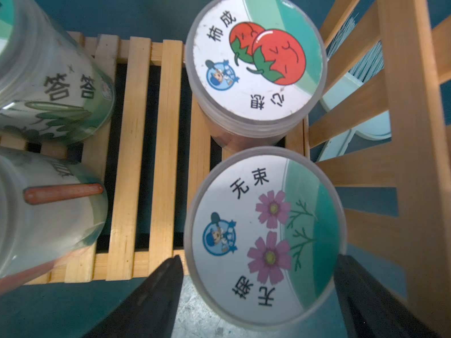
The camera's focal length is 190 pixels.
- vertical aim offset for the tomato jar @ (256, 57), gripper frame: 9 centimetres up
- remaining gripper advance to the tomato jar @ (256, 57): 6 centimetres
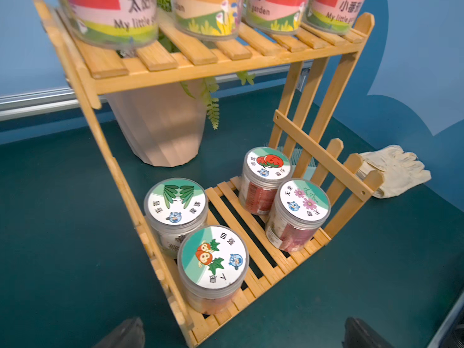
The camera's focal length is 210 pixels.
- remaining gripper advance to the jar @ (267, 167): 27 centimetres
